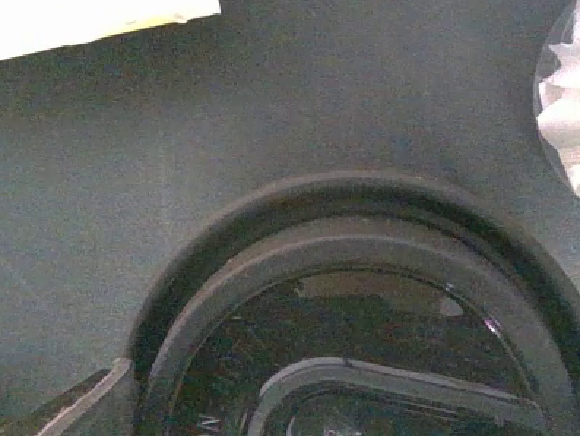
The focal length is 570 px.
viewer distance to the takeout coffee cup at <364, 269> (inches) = 3
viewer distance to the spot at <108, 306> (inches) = 7
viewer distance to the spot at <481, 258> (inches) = 4
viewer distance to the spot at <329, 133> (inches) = 7
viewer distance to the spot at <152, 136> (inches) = 7
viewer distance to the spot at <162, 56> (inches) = 7
